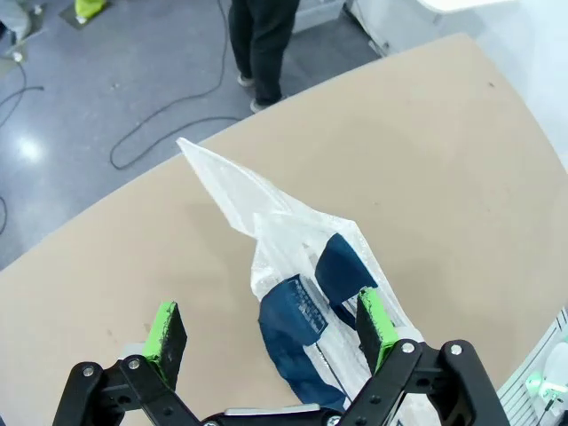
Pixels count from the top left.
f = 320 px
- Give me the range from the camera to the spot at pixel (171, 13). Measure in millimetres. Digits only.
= 1565
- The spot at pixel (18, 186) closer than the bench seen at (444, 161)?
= No.
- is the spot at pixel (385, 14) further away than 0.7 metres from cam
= Yes.
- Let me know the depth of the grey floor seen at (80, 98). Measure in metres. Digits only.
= 1.39
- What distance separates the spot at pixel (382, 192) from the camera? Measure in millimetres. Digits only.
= 446
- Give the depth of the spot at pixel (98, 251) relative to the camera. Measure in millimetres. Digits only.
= 393
